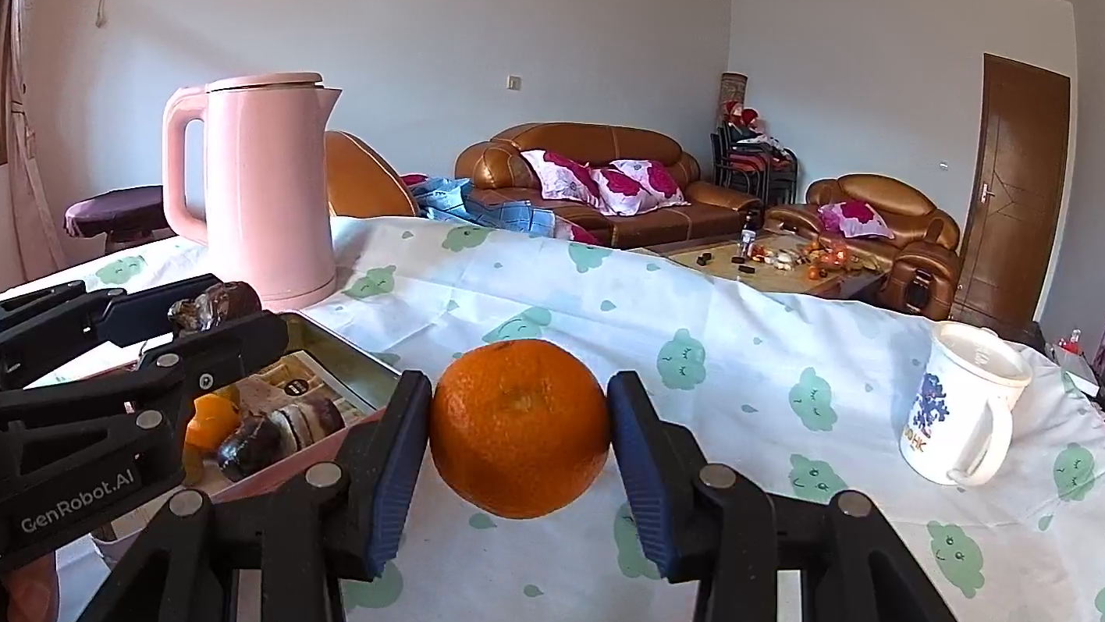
1. When handing tools across in bottom-to-top image order, which of the large orange at pixel [520, 421] or the pink kettle at pixel [265, 230] passes over last?
The pink kettle.
2. If the arm was aimed at the large orange at pixel [520, 421] but stopped at the pink kettle at pixel [265, 230], on which side of its target did it miss, left or right?
Left.
3. When pixel columns are numbered from the left, which object has the smaller column index, the pink kettle at pixel [265, 230] or the large orange at pixel [520, 421]?
The pink kettle.
4. A curtain is lowered over the photo from its top edge. Which of the pink kettle at pixel [265, 230] or the large orange at pixel [520, 421] gets covered first?
The pink kettle.
